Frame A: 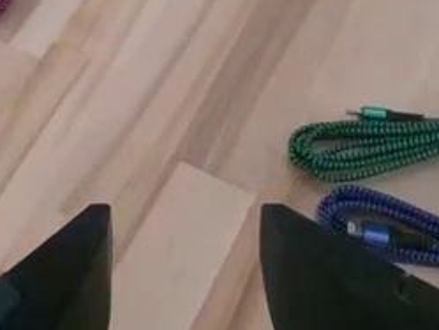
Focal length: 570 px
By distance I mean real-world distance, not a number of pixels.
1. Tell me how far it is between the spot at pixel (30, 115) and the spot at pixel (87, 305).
It comes to 0.237m.
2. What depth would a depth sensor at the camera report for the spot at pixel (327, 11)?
Maybe 0.321m.
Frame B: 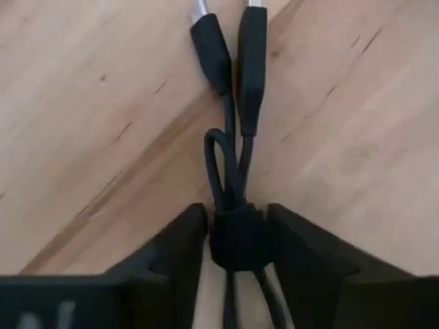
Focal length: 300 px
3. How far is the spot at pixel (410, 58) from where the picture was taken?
About 0.102m from the camera.
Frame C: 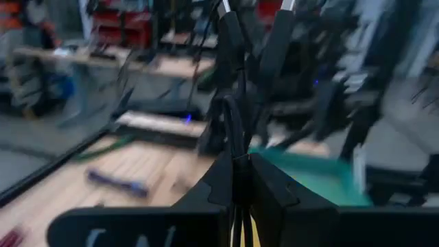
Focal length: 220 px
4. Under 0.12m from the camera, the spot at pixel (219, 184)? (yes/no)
Yes.
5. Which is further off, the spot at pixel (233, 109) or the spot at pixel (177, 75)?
My answer is the spot at pixel (177, 75).
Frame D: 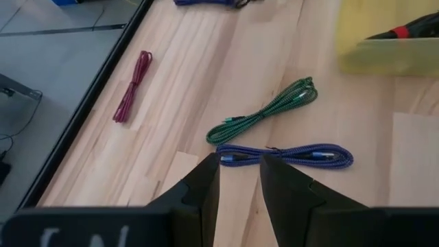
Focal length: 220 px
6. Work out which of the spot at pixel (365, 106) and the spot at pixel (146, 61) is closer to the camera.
Should be the spot at pixel (365, 106).
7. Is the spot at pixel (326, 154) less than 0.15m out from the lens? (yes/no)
No.
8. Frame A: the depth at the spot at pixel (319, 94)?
Approximately 0.303m.
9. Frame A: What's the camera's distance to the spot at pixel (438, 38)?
Close to 0.316m.
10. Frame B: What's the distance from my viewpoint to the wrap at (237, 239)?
0.091m or so.
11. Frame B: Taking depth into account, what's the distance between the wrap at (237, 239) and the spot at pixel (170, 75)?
Somewhere around 0.057m.
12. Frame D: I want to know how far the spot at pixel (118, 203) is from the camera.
Somewhere near 0.346m.
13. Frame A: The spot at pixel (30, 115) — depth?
Maybe 0.296m.
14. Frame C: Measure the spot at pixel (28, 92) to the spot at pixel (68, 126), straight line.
That's roughly 0.585m.
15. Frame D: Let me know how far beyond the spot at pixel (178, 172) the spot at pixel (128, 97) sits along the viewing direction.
0.098m more distance.
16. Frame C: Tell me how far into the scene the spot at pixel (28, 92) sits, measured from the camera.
Around 2.542m.
